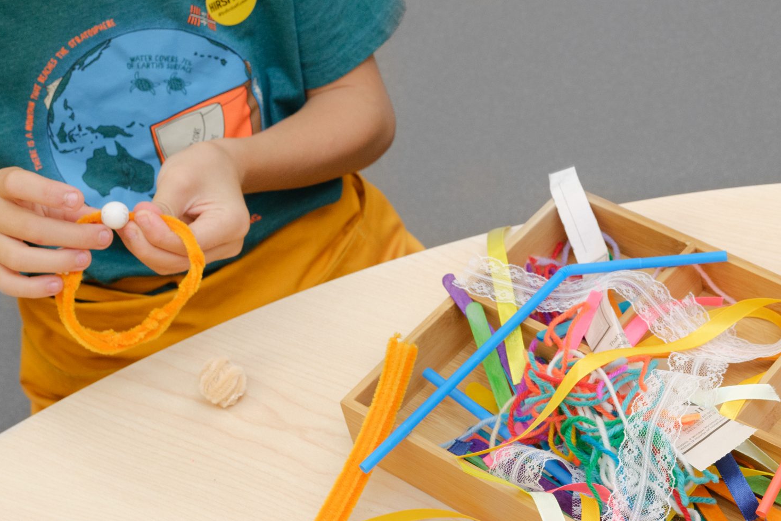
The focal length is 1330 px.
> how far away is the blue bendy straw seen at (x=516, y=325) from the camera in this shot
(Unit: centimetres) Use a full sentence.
The blue bendy straw seen at (x=516, y=325) has a depth from the camera of 70.2 cm.
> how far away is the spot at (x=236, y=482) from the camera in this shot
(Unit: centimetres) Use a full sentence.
The spot at (x=236, y=482) has a depth from the camera of 71.2 cm.
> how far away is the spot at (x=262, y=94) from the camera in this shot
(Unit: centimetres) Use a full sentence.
The spot at (x=262, y=94) has a depth from the camera of 84.4 cm.
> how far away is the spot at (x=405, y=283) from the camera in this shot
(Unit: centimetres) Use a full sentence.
The spot at (x=405, y=283) has a depth from the camera of 78.5 cm.
